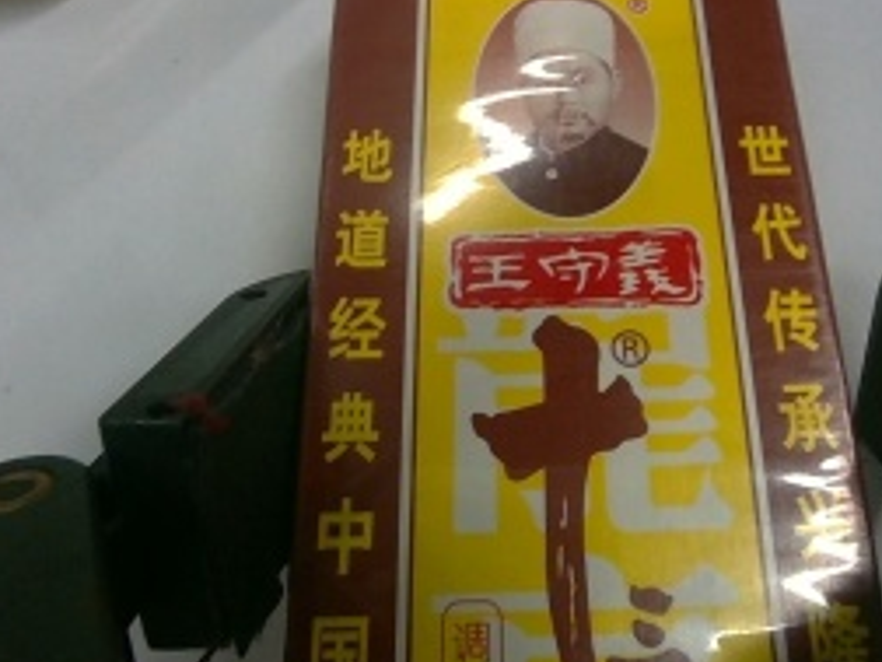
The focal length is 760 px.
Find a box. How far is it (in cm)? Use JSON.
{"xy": [586, 548], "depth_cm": 7.5}
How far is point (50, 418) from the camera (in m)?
0.103
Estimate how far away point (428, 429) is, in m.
0.079
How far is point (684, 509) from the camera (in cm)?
7.6
